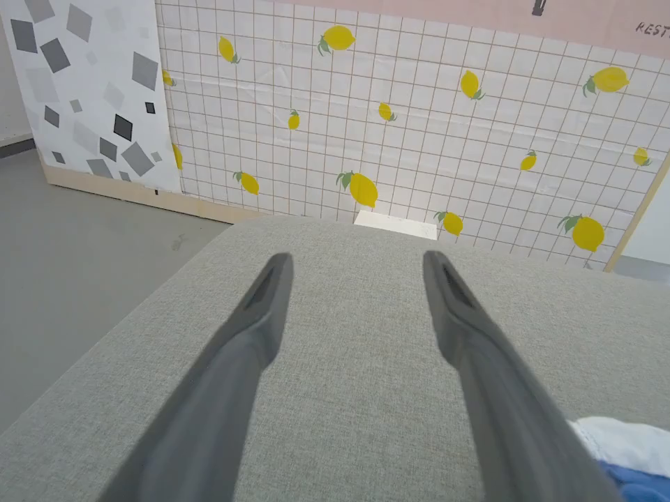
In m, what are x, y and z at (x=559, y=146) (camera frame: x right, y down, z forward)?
(0.511, -0.239, 0.755)

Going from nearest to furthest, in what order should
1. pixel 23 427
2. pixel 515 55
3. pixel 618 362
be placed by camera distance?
pixel 23 427, pixel 618 362, pixel 515 55

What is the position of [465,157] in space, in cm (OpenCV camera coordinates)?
(31.7, -22.8, 81.9)

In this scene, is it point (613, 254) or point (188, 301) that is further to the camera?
point (613, 254)

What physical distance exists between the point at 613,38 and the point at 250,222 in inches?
31.05

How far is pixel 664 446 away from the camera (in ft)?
0.679

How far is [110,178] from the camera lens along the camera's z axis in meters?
1.116

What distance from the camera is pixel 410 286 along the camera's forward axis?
1.102 ft

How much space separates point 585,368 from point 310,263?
258mm

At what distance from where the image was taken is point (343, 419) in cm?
21.9

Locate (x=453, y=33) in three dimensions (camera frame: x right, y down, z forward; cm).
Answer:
(24.9, -46.1, 69.7)

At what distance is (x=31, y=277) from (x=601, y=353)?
1129mm

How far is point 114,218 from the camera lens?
108.3 cm

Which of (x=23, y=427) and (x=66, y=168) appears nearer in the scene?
(x=23, y=427)

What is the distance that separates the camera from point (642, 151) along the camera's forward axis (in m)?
0.715

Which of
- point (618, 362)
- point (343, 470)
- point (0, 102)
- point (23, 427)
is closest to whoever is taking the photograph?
point (343, 470)

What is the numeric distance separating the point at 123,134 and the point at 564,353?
3.878ft

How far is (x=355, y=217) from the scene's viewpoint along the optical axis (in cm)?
97.2

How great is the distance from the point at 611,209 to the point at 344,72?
0.717 m

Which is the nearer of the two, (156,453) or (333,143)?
(156,453)

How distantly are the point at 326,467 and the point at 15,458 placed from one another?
185mm

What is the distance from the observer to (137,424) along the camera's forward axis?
8.55 inches

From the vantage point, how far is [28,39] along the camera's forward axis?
921mm
